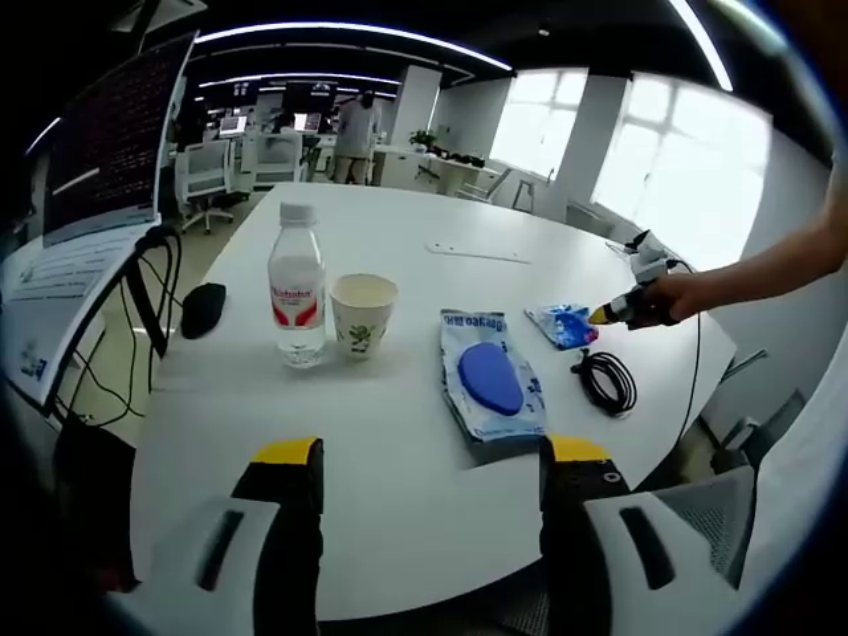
Q1. I'm about to grab the paper cup at (363,297). How wide is it?
A1. 5.8 centimeters

Q2. What does the paper cup at (363,297) measure lengthwise?
A2. 9.1 centimeters

Q3. Which is the more distant of the smaller blue packet at (563,323) and the paper cup at (363,297)?
A3. The smaller blue packet

Q4. I'm wondering how far the smaller blue packet at (563,323) is from the black mouse at (204,301).
A4. 57.8 centimeters

Q5. Could you work out the distance between the blue-and-white wipes pack at (478,331) and the paper cup at (363,297)?
A5. 17.3 centimeters

